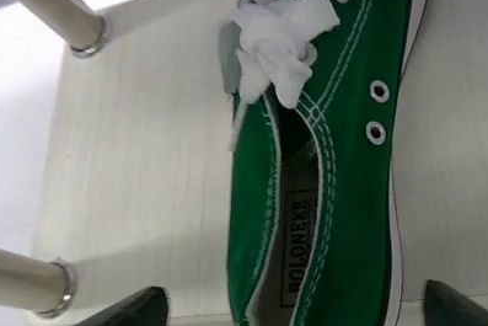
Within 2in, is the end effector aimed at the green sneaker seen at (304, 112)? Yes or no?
yes
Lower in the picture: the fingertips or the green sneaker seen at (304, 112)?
the fingertips
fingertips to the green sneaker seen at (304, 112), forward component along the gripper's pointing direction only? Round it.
2in
